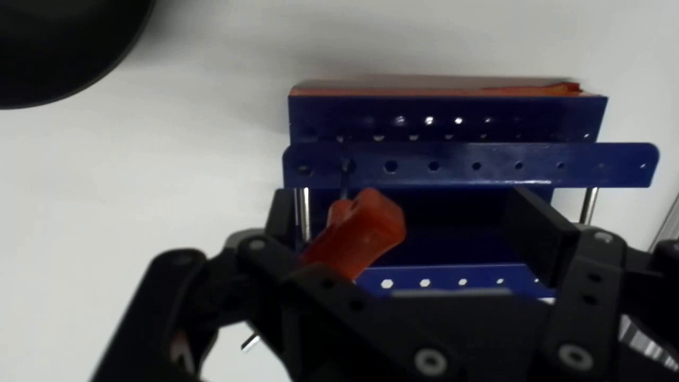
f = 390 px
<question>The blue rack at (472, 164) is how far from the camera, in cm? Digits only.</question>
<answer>19.2</answer>
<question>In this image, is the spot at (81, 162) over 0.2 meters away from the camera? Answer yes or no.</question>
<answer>Yes</answer>
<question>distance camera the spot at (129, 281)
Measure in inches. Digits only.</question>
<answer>11.8</answer>
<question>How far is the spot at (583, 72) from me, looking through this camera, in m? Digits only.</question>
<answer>0.258</answer>
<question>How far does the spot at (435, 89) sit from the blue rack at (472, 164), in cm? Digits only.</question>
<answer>8.1</answer>
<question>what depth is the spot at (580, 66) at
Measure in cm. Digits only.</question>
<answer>25.6</answer>
